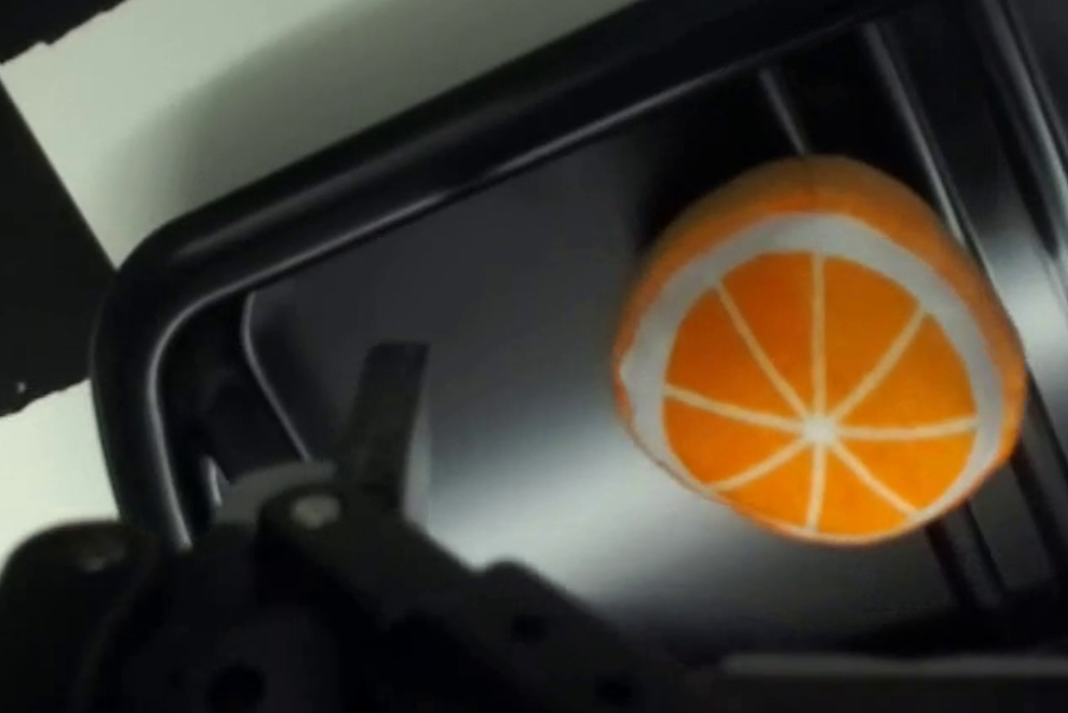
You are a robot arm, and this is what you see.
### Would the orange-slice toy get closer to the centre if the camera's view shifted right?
yes

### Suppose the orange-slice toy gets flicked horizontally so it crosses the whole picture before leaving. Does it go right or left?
left

